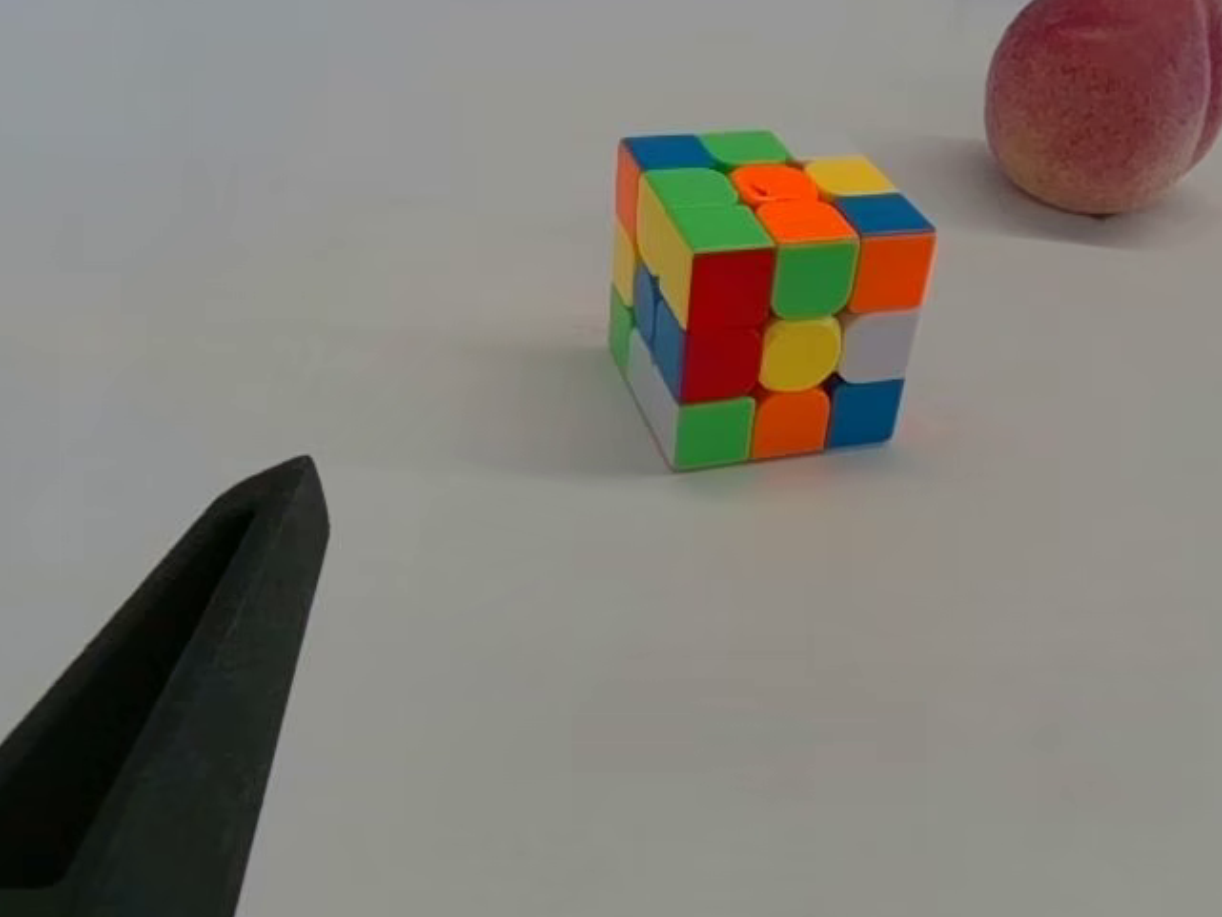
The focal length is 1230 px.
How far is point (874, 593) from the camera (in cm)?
25.8
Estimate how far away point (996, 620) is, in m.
0.254
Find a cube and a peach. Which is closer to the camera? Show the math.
Cube: pixel (774, 244), depth ~ 25.0 cm
Peach: pixel (1114, 63), depth ~ 35.5 cm
Comparison: 25.0 < 35.5
Closer: cube
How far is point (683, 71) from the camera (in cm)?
47.1
